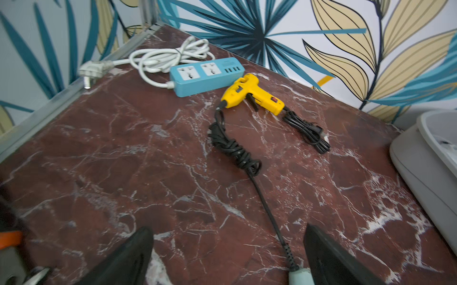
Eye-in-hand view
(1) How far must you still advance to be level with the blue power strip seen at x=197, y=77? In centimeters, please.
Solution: 26.7 centimeters.
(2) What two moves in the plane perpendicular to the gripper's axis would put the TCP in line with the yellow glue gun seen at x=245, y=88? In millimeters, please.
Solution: 36 millimeters to the right, then 30 millimeters up.
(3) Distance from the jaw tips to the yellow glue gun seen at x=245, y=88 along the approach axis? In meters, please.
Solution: 0.283 meters.
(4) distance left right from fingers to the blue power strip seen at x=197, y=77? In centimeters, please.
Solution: 5.9 centimeters to the left.
